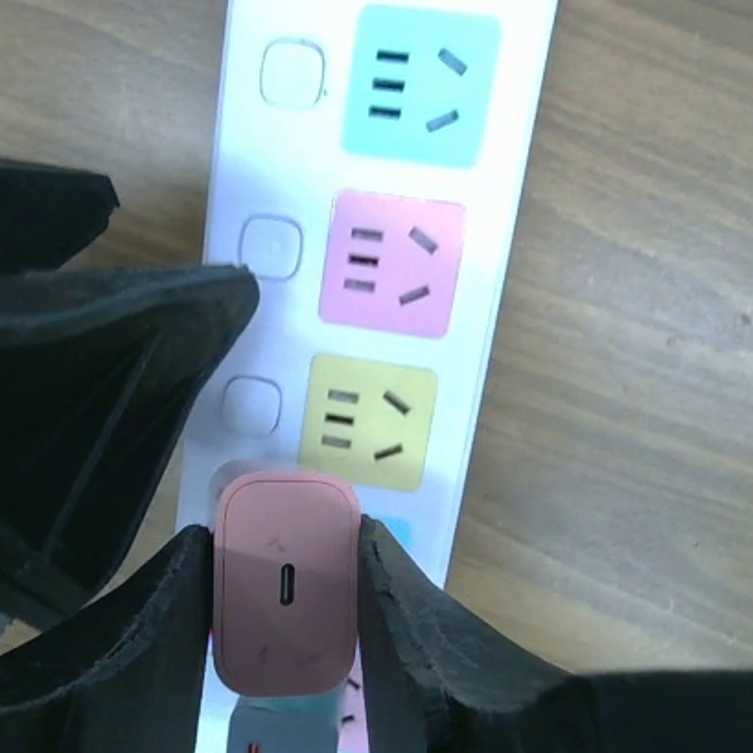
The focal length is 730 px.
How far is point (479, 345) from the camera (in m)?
0.19
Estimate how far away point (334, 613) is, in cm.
13.9
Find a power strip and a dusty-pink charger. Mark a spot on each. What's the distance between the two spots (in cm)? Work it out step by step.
Power strip: at (374, 120), depth ≈ 17.8 cm
Dusty-pink charger: at (289, 525), depth ≈ 13.7 cm
Gap in the image plane ≈ 9.7 cm
Depth gap = 17.8 - 13.7 = 4.1 cm
Total distance = √(gap in the image plane² + depth gap²) = √(9.7² + 4.1²) = 10.5 cm
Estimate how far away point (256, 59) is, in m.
0.18
